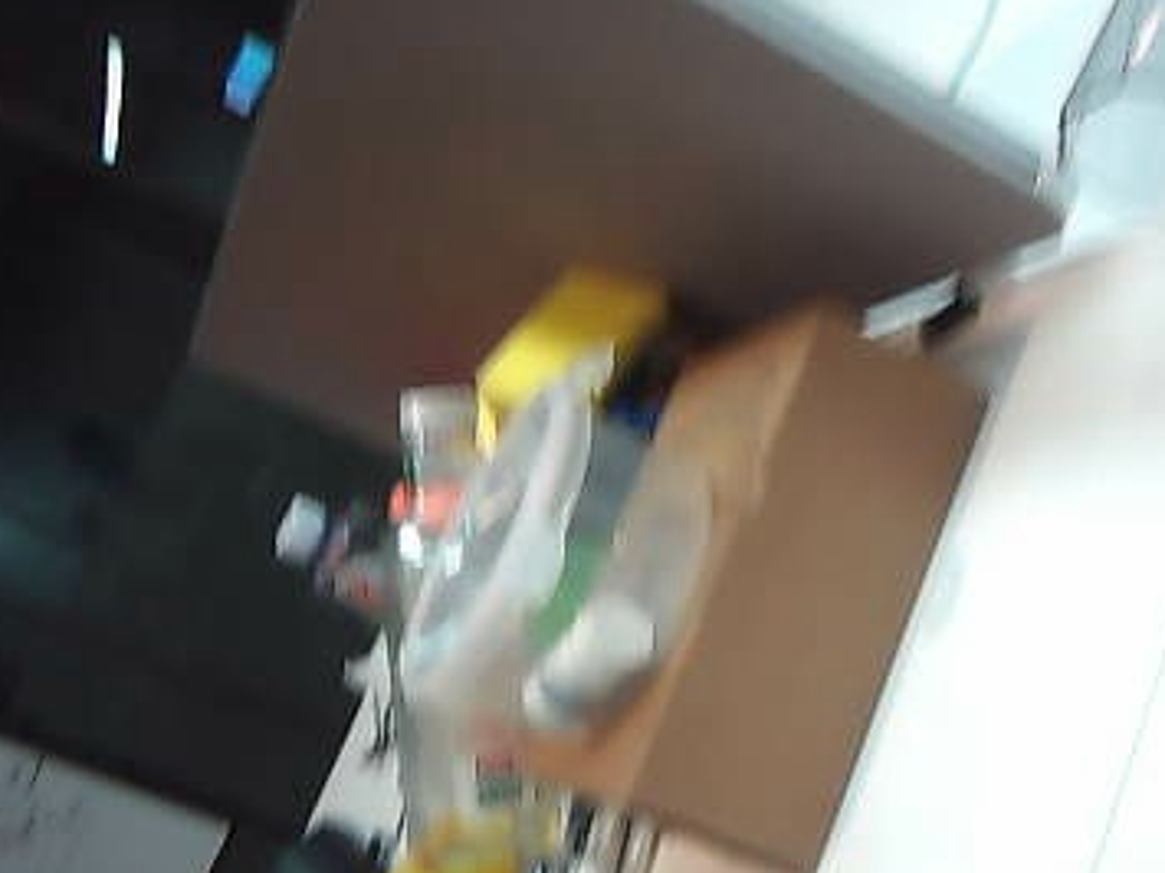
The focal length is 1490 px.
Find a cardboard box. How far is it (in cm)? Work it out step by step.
Location: (831, 438)
Endpoints: (662, 823), (853, 327)
Apparent span = sqrt((853 - 662)**2 + (823 - 327)**2) = 532 px
Real span ~ 22.7 cm
Distance from the camera = focal length * real span / apparent span = 1490 * 22.7 / 532 = 63.6 cm
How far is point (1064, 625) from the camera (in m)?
0.543
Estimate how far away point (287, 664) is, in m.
3.119
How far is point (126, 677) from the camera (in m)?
3.007
